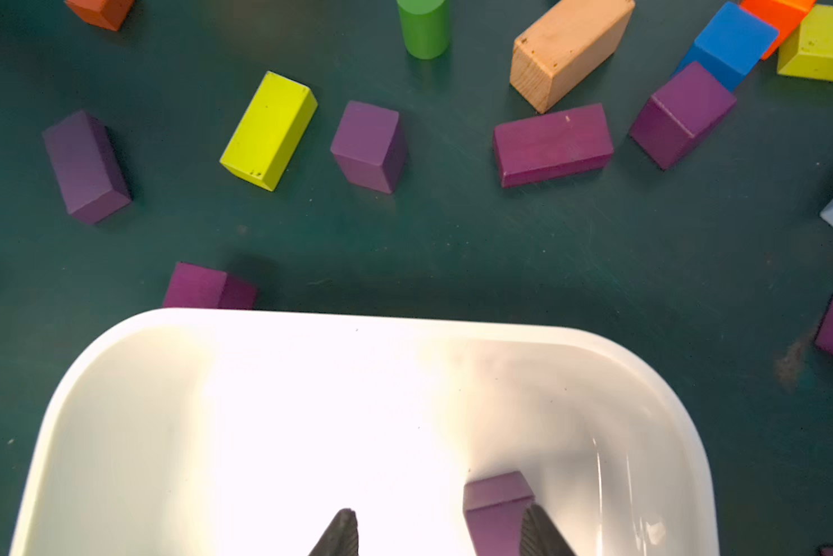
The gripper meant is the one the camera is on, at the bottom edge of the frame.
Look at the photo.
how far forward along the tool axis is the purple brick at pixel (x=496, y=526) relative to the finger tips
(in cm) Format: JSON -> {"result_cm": 4.4}
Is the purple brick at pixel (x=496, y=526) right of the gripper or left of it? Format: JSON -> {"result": "right"}
